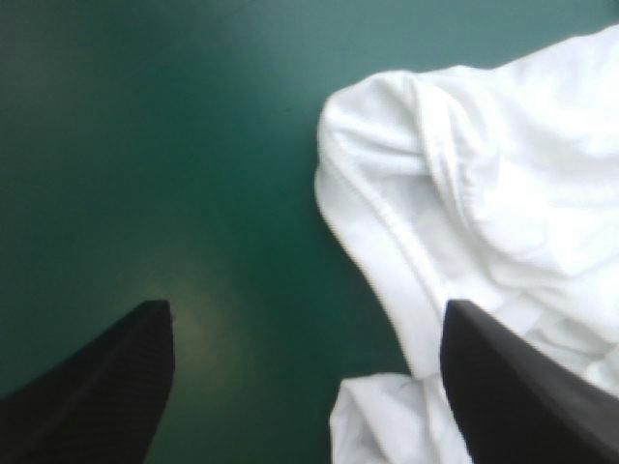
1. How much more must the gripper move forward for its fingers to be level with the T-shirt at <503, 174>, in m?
0.084m
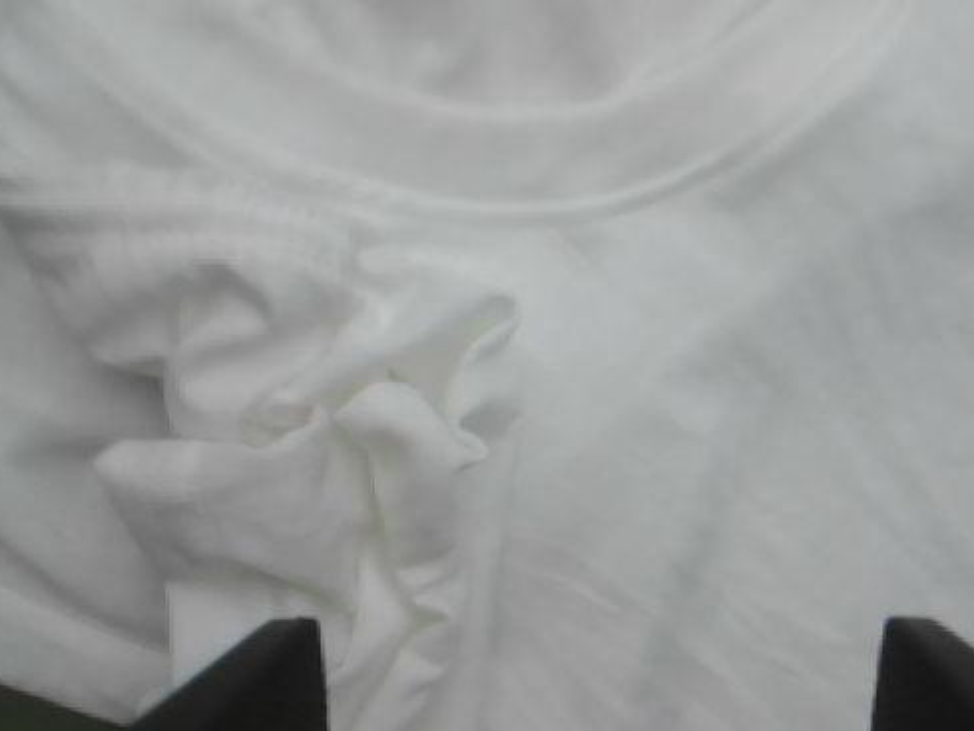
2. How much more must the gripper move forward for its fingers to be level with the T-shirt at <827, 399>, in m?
0.108m
